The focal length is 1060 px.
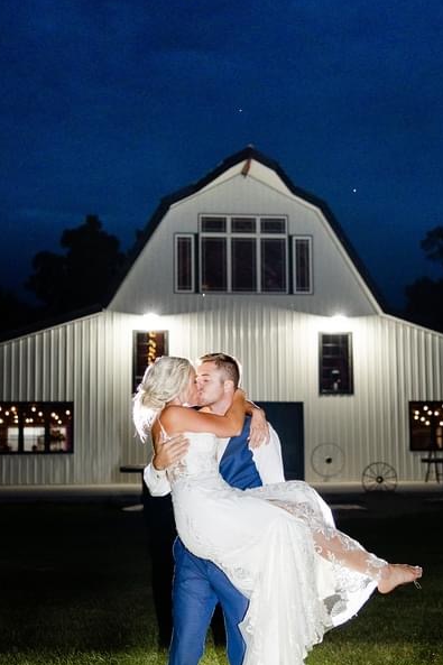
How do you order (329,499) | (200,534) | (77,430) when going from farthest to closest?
(77,430), (329,499), (200,534)

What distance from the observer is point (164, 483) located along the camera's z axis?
4700mm

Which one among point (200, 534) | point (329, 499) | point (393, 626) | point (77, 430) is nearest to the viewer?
point (200, 534)

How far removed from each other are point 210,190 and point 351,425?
6800 millimetres

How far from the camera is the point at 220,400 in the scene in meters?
4.72

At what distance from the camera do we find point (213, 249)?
85.8 ft

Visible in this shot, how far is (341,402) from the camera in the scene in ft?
85.9

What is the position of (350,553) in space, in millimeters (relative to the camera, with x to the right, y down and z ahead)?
(561, 961, 4617)

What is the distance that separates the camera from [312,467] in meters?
26.0

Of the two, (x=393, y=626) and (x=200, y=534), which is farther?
(x=393, y=626)

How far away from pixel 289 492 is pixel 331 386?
21.7 m

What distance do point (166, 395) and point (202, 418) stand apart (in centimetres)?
19

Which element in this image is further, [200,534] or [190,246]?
[190,246]

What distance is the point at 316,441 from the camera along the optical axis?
26.0 metres

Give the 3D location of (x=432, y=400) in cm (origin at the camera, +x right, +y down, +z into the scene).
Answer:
(525, 170, 2635)

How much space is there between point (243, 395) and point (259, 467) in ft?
1.11

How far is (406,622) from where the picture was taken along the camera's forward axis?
801cm

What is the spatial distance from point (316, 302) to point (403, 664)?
65.5ft

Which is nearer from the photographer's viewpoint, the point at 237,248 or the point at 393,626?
the point at 393,626

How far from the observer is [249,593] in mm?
4520

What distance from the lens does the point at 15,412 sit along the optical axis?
1008 inches

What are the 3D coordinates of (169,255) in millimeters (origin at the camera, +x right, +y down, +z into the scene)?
(-1275, -1913, 26054)

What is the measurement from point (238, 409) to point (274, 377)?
21.3 m
